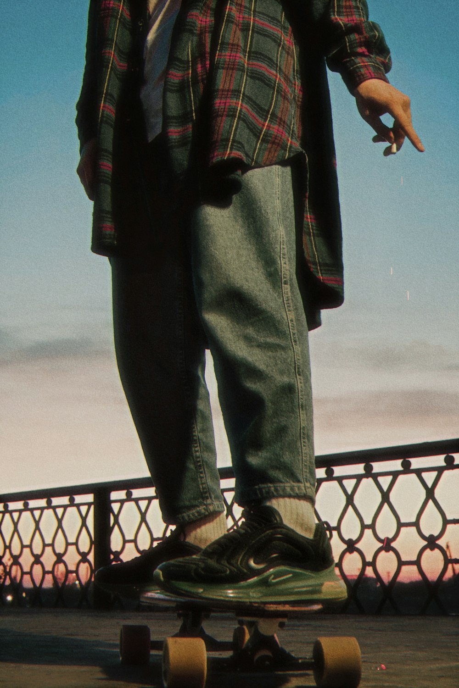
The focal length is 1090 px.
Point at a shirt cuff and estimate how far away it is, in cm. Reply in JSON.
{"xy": [361, 72], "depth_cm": 192.5}
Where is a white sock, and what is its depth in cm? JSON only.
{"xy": [295, 513], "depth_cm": 170.7}
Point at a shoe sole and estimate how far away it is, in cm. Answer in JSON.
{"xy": [265, 587], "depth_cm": 161.0}
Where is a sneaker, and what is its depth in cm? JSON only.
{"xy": [258, 565], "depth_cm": 163.1}
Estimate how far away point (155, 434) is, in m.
2.00
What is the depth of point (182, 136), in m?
1.91
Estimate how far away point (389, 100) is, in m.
1.90
